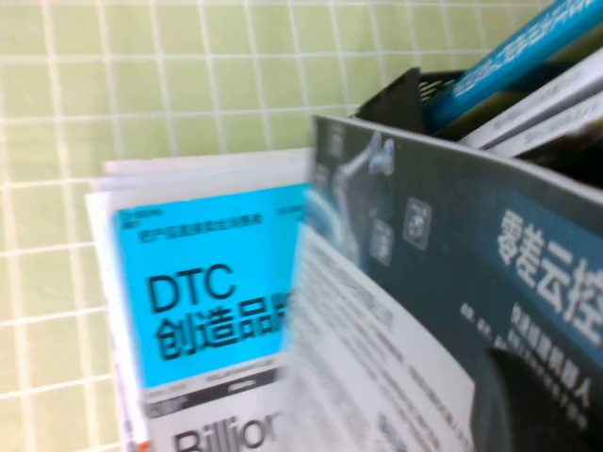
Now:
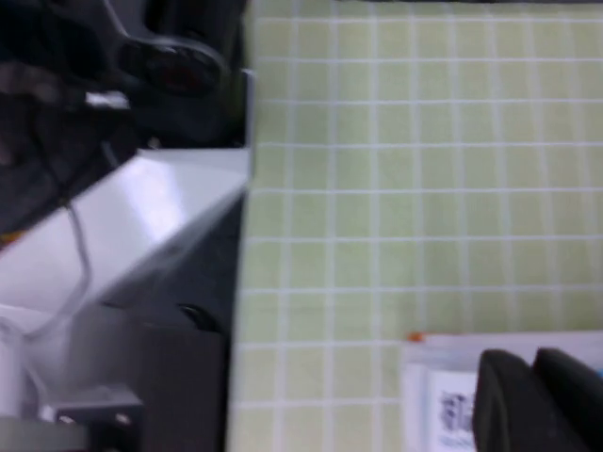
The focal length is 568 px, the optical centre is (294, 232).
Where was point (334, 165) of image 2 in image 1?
out of view
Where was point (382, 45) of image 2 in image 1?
out of view
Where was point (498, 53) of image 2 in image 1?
out of view
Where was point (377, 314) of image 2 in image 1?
[64, 148]
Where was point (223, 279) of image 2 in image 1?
out of view
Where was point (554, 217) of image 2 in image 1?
[262, 33]
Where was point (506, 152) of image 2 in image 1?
out of view
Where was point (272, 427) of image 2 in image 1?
out of view
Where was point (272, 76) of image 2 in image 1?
out of view
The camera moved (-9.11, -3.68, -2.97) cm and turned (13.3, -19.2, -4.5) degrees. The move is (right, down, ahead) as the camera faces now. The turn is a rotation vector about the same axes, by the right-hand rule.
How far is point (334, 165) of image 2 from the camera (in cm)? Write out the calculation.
Same point in image 1: out of view, so can't triangulate
Estimated depth: about 53.8 cm
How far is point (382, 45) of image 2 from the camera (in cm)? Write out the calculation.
Same point in image 1: out of view, so can't triangulate
Estimated depth: about 58.4 cm
